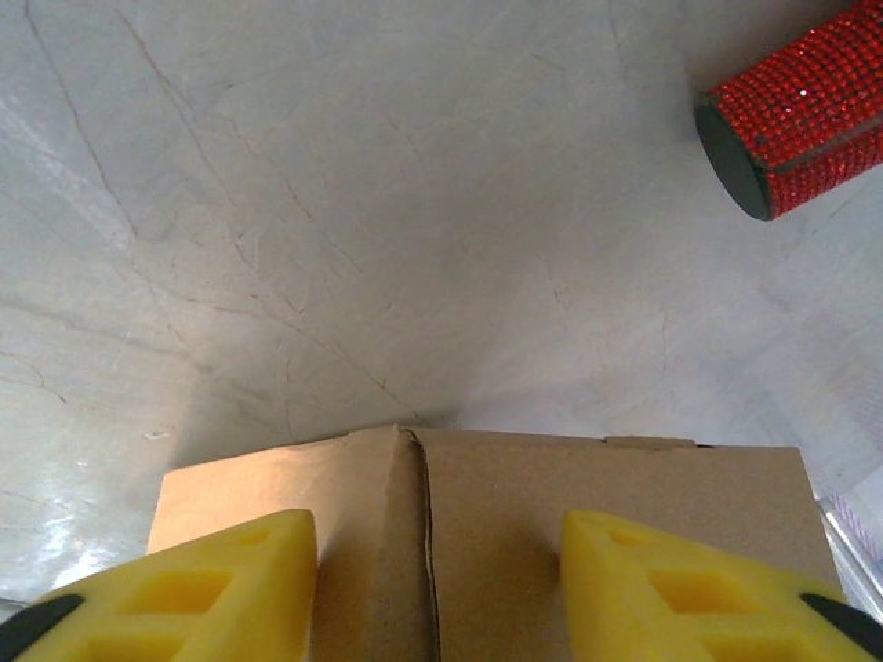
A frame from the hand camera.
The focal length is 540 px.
The along-axis distance from the fingertips to the red glittery cylinder works out to 6.7 cm.
In its own frame, the gripper should go toward the red glittery cylinder by 8.4 cm right and 6.1 cm up.
